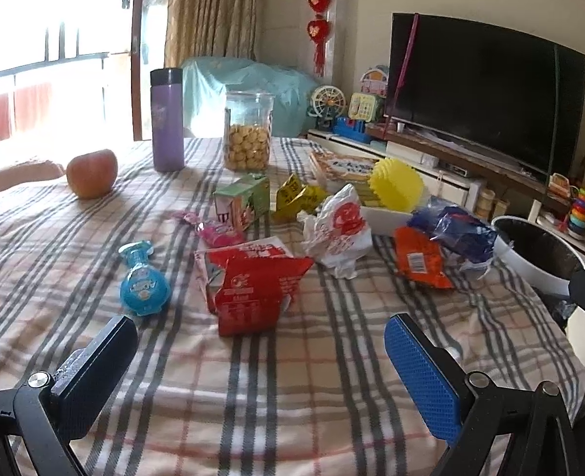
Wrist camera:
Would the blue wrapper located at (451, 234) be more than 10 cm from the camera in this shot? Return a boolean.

true

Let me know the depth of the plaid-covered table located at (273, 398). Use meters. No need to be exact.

Roughly 0.18 m from the viewpoint.

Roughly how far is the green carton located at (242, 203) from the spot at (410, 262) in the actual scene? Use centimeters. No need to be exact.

Best guess: 20 cm.

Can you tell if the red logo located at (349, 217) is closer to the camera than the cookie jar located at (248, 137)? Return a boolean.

true

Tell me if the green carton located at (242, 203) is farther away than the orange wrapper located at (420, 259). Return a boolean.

true

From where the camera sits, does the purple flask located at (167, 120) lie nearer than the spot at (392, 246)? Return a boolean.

false

